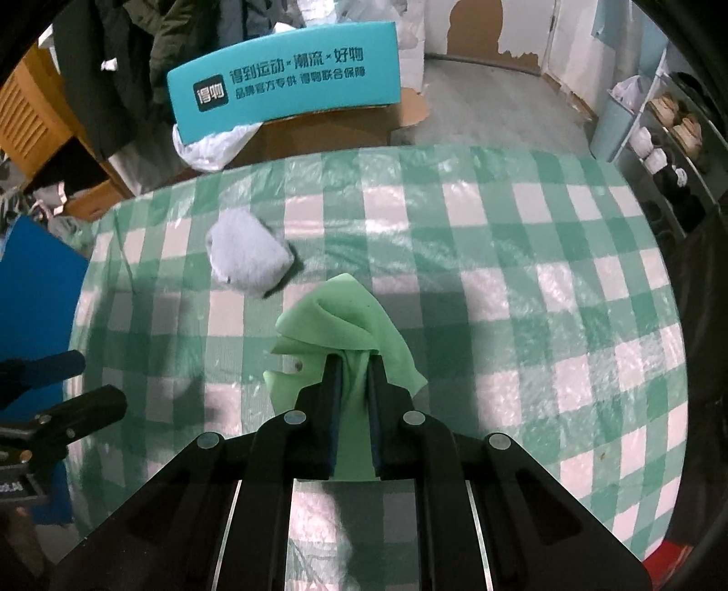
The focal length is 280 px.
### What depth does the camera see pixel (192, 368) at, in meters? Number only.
0.17

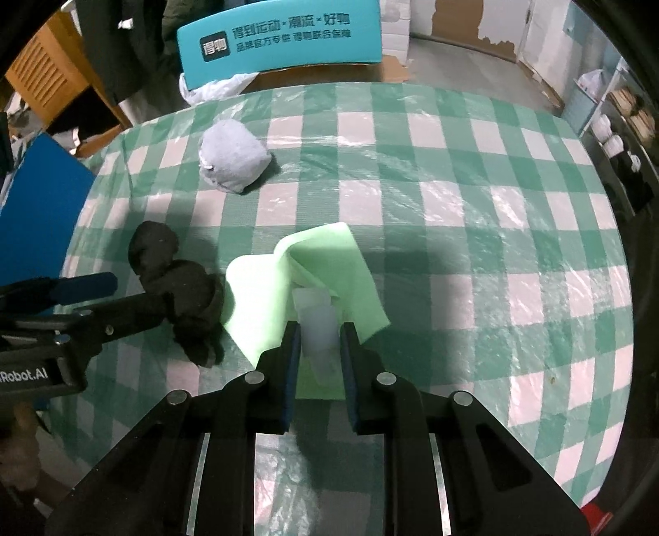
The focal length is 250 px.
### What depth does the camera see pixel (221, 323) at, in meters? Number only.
0.16

